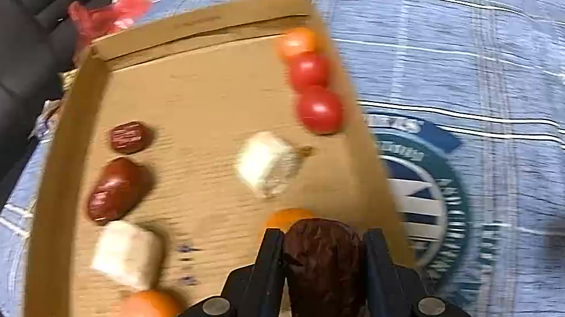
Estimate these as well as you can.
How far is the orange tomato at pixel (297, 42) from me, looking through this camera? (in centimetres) The camera is 25.5 centimetres from the orange tomato at pixel (297, 42).
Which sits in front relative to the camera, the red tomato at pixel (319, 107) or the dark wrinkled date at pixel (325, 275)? The dark wrinkled date is nearer.
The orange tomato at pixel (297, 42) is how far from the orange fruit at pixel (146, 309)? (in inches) Roughly 8.0 inches.
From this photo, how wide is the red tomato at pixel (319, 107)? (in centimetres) About 2.9 centimetres across.
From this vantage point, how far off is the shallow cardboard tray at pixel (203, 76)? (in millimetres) 274 millimetres from the camera.
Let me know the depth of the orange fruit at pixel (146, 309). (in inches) 5.6 inches or so.
